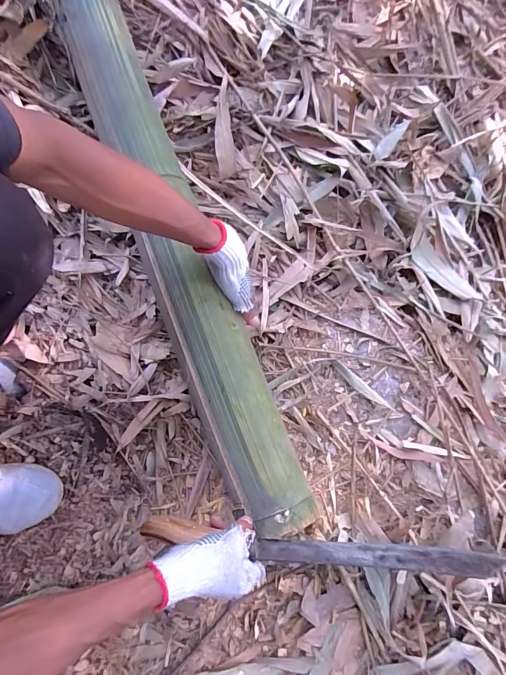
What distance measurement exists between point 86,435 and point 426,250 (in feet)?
2.331

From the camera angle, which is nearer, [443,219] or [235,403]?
[235,403]

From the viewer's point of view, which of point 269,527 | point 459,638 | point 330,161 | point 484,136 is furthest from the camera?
point 484,136

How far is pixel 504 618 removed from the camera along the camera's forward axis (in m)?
0.565

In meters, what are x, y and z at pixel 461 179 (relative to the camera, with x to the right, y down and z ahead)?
(0.472, -0.354, 0.900)

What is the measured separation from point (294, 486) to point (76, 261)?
0.493 meters

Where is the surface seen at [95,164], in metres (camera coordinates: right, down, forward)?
(-0.152, -0.165, 0.367)

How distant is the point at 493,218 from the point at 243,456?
2.569 feet

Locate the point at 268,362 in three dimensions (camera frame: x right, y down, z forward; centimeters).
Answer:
(2.6, 4.5, 65.5)

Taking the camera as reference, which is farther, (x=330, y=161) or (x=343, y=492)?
(x=330, y=161)

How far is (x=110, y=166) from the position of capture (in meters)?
0.378

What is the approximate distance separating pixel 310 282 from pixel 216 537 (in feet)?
1.525

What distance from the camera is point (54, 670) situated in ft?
1.006

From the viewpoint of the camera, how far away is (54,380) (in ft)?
1.900

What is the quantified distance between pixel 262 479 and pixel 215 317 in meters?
0.228

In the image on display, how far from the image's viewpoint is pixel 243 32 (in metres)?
0.816

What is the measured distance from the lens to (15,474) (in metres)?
0.521

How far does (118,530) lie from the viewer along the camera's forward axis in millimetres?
547

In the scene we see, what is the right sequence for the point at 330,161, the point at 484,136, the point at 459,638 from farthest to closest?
the point at 484,136 > the point at 330,161 > the point at 459,638

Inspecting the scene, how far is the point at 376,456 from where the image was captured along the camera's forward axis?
0.613 metres

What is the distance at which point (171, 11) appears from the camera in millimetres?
754

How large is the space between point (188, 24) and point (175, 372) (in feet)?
2.213
